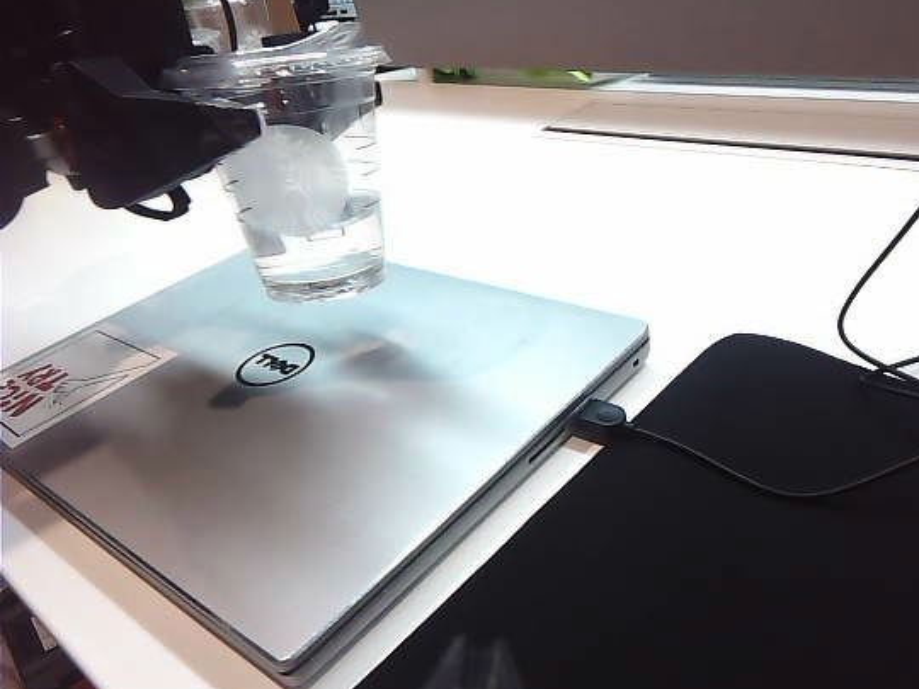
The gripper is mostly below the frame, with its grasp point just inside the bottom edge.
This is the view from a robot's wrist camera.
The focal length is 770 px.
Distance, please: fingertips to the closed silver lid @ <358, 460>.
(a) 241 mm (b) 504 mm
(a)
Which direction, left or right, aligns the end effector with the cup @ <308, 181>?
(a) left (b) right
(a)
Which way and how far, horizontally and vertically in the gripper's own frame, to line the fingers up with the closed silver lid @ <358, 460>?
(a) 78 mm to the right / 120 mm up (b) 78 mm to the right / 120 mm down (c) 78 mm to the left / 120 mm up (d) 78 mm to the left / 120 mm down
(d)
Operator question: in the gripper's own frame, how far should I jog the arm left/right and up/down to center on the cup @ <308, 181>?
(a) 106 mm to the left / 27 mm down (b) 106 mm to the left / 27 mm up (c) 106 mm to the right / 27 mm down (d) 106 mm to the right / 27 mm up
(a)
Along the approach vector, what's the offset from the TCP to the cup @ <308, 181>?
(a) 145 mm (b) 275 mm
(b)
